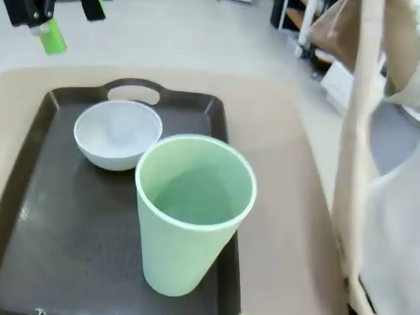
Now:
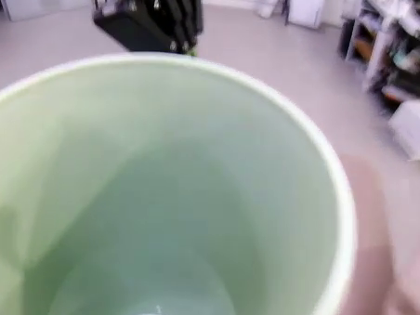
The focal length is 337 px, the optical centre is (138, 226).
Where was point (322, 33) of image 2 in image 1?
[256, 6]
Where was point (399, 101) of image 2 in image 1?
[329, 63]
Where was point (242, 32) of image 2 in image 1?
[173, 9]
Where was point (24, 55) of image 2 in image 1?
out of view
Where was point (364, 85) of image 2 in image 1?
[296, 52]
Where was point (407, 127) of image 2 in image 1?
[337, 87]
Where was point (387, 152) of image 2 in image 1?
[321, 110]
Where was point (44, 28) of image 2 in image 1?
out of view
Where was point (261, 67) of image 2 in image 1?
[192, 39]
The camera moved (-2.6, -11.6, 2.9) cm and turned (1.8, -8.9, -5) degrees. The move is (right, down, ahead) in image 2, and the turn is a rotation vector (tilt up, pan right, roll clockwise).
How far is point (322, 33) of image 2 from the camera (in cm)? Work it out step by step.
In image 1: (256, 6)
Lens distortion: too large to triangulate
Estimated depth ~ 261.0 cm
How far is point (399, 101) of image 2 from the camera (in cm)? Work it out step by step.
In image 1: (329, 63)
Lens distortion: too large to triangulate
Estimated depth ~ 183.2 cm
